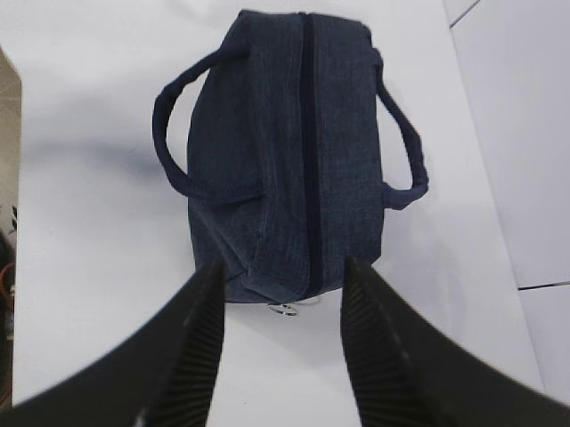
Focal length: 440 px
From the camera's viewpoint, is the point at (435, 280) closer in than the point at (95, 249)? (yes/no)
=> No.
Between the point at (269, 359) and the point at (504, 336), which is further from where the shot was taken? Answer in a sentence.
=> When the point at (504, 336) and the point at (269, 359) are compared by camera distance, the farther is the point at (504, 336).
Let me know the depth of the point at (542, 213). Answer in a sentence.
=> The point at (542, 213) sits 544 millimeters from the camera.
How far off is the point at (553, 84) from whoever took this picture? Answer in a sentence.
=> In this image, the depth of the point at (553, 84) is roughly 528 millimeters.
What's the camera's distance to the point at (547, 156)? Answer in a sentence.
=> The scene depth at the point at (547, 156) is 538 millimeters.
